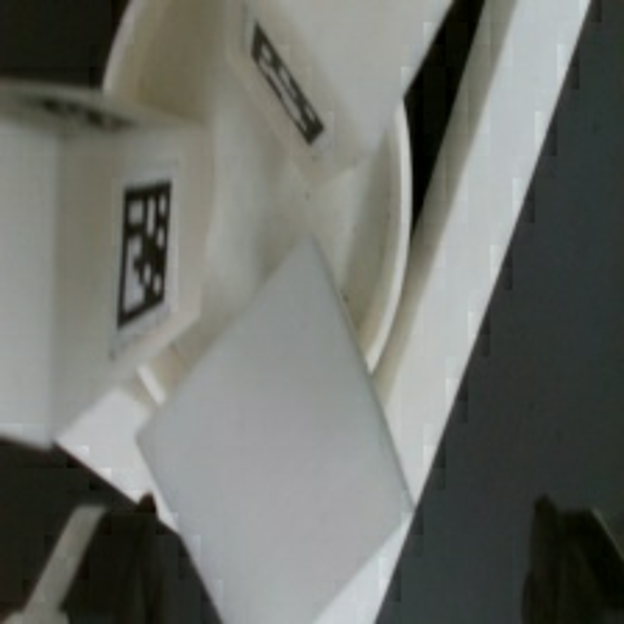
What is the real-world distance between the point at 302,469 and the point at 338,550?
1.3 cm

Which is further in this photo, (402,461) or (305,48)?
(402,461)

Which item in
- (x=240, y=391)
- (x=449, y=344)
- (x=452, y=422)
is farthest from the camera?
(x=452, y=422)

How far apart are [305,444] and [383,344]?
2.48 inches

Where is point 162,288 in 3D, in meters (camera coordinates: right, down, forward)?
(-0.043, -0.003, 0.124)

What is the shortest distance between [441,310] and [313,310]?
0.222 ft

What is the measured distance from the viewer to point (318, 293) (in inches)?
3.56

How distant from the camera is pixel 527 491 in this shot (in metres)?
0.188

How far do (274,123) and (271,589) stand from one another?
0.262 feet

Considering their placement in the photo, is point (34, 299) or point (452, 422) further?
point (452, 422)

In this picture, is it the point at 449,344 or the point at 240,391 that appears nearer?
the point at 240,391

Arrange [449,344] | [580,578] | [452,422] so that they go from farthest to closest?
[452,422] → [449,344] → [580,578]

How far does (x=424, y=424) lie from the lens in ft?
0.491

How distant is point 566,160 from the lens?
0.549ft

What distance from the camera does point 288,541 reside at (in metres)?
0.093

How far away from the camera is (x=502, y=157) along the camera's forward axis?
137 millimetres

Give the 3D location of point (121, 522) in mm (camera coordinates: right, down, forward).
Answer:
(-34, 21, 76)

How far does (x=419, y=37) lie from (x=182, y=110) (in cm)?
10.6

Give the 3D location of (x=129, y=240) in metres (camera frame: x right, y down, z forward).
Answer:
(-0.044, -0.009, 0.105)

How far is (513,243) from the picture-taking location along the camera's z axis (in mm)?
172

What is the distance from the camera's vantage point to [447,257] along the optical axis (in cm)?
14.2

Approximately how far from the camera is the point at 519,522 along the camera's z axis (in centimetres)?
19.0

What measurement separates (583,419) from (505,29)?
10.4 cm
